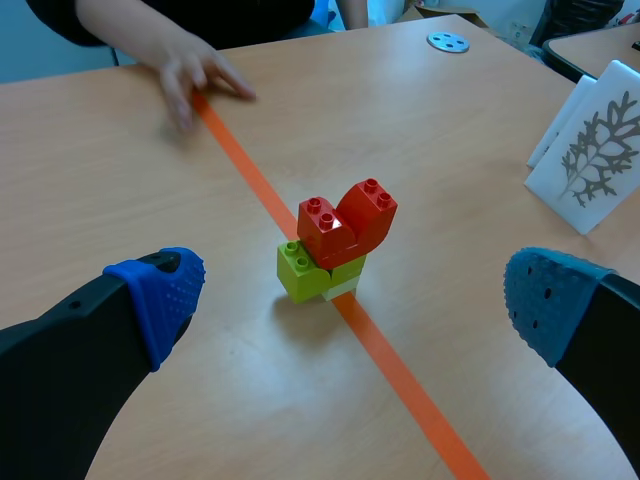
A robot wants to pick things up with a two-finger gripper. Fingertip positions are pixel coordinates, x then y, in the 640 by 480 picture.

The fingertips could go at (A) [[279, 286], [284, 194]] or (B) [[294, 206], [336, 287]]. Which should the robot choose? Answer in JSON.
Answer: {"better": "B", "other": "slips"}

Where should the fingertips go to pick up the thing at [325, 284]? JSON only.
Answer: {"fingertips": [[287, 207], [391, 255]]}

